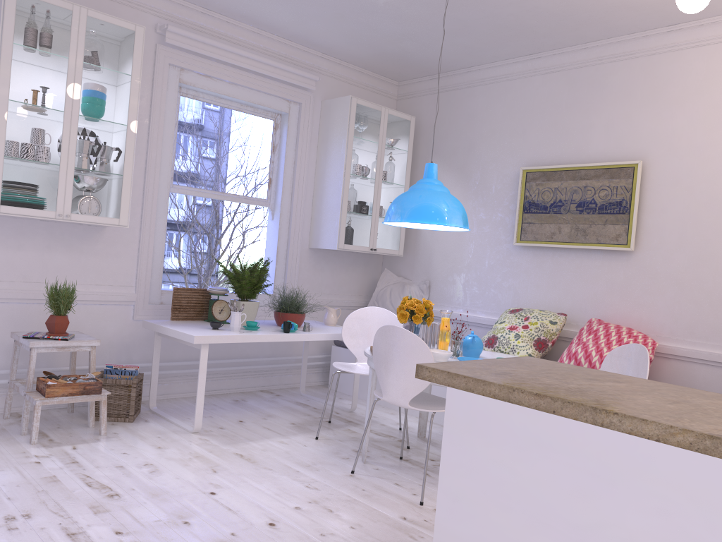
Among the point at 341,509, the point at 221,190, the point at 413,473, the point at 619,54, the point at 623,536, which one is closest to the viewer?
the point at 623,536

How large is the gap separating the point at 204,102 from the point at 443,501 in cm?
398

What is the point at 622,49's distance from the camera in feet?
14.9

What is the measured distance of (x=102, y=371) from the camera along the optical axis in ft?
13.7

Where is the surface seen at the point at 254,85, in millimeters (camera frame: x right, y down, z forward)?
(-864, -1513, 5093)

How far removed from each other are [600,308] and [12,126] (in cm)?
402

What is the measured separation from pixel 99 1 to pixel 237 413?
2979 mm

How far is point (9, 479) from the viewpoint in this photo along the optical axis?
9.52 ft

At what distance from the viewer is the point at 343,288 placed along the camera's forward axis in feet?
19.4

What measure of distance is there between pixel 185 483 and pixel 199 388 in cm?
87

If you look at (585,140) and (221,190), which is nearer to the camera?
(585,140)

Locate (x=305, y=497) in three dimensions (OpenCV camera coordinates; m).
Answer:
(-0.27, 1.09, 3.01)

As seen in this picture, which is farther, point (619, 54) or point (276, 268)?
point (276, 268)

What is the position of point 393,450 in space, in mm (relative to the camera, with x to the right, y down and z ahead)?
(200, 1116, 3889)

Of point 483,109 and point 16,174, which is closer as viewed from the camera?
point 16,174

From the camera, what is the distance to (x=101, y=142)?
391 cm

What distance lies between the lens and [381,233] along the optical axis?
5.64 meters

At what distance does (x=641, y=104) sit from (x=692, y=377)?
192cm

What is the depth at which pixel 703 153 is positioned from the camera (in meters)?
4.11

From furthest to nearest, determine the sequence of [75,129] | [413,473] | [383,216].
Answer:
[383,216] > [75,129] > [413,473]

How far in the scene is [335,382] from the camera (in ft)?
18.1

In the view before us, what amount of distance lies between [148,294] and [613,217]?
3420mm

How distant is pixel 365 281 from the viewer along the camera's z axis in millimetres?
6093
